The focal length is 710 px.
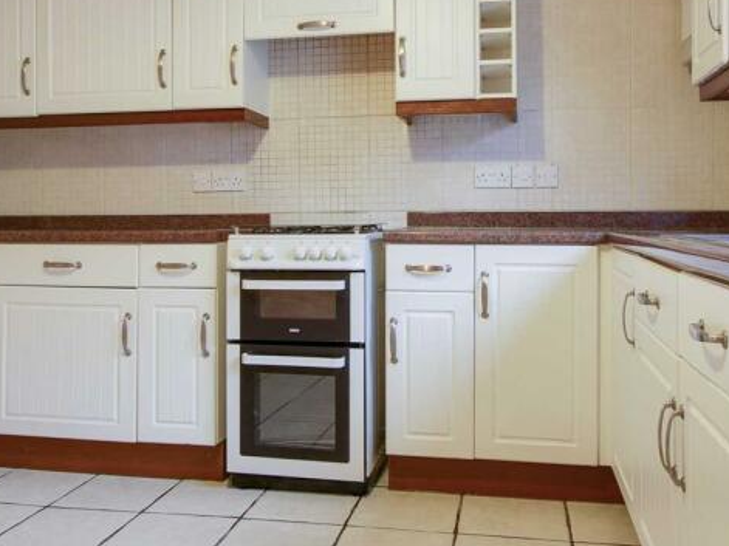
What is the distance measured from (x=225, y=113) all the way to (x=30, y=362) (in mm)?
1225

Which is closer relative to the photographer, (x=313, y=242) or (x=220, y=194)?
(x=313, y=242)

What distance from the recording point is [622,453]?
209cm

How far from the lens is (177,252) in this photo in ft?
8.59

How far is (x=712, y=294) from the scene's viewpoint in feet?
3.72

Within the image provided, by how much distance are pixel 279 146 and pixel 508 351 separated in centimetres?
141

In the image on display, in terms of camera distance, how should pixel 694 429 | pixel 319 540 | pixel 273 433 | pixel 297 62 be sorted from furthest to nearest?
pixel 297 62, pixel 273 433, pixel 319 540, pixel 694 429

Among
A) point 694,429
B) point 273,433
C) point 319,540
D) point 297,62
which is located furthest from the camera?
point 297,62

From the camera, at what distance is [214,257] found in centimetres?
261

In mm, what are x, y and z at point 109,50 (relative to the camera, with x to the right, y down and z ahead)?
(-1069, -942, 2953)

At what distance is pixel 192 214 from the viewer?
3.25 m

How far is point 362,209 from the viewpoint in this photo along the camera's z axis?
308 centimetres

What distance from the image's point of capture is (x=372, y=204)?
307 centimetres

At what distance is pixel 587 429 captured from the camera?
2364 millimetres

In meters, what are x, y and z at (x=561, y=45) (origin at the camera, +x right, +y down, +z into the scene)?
(0.82, -0.95, 2.90)

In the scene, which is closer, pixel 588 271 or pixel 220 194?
pixel 588 271

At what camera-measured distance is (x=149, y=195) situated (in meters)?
3.28

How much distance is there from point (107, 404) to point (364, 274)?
3.57 ft

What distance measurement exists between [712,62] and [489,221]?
42.6 inches

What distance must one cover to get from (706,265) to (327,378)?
156cm

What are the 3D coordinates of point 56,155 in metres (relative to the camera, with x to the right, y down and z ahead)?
(-1.45, -0.56, 3.35)

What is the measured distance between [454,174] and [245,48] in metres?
1.01

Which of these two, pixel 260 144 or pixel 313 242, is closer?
pixel 313 242
